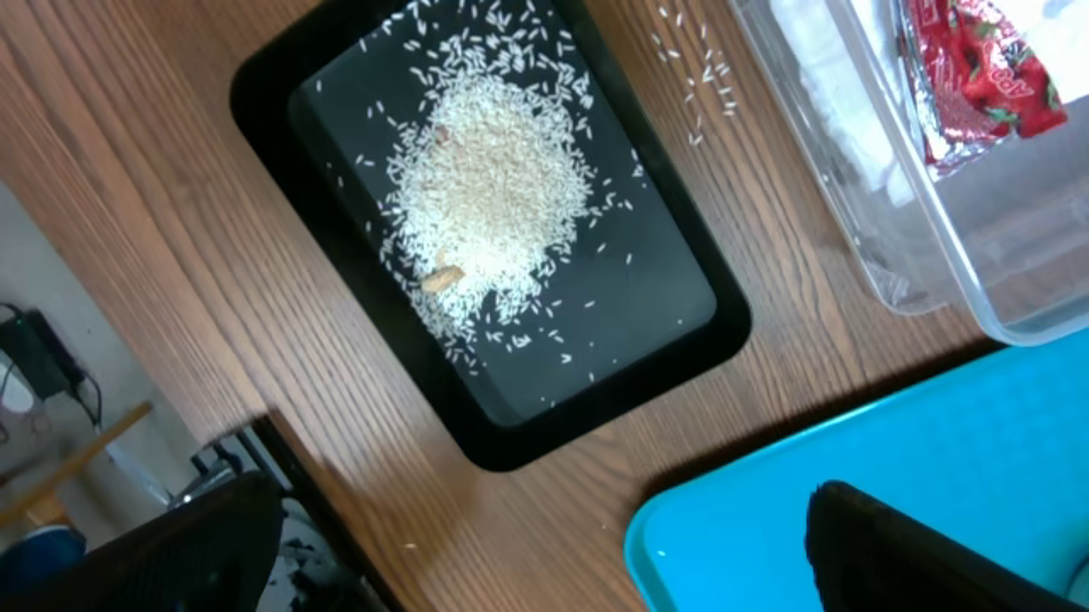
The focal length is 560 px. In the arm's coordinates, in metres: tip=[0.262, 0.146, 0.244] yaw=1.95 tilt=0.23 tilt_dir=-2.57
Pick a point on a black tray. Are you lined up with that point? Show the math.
Black tray: pixel (667, 322)
Going straight down, the gripper lands at: (564, 269)
Gap right in the image ≈ 0.065 m
Gap up in the image ≈ -0.032 m
Image right, in the arm's axes = (cos(yaw), sin(yaw)) = (cos(1.95), sin(1.95)) = (-0.370, 0.929)
Image up, in the arm's axes = (-sin(yaw), cos(yaw)) = (-0.929, -0.370)
Move = gap right × image right + gap up × image up = 0.065 × (-0.370, 0.929) + (-0.032) × (-0.929, -0.370) = (0.006, 0.072) m
New position = tip + move = (0.262, 0.146) + (0.006, 0.072) = (0.268, 0.218) m
Length of the move = √(0.006² + 0.072²) = 0.072 m
Lined up (within 0.02 m)? 0.072 ≥ 0.02, so no
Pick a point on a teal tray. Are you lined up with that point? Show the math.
Teal tray: pixel (965, 449)
Going straight down, the gripper lands at: (564, 269)
Gap right in the image ≈ 0.260 m
Gap up in the image ≈ -0.111 m
Image right, in the arm's axes = (cos(yaw), sin(yaw)) = (cos(1.95), sin(1.95)) = (-0.370, 0.929)
Image up, in the arm's axes = (-sin(yaw), cos(yaw)) = (-0.929, -0.370)
Move = gap right × image right + gap up × image up = 0.260 × (-0.370, 0.929) + (-0.111) × (-0.929, -0.370) = (0.007, 0.283) m
New position = tip + move = (0.262, 0.146) + (0.007, 0.283) = (0.269, 0.429) m
Length of the move = √(0.007² + 0.283²) = 0.283 m
Lined up (within 0.02 m)? 0.283 ≥ 0.02, so no
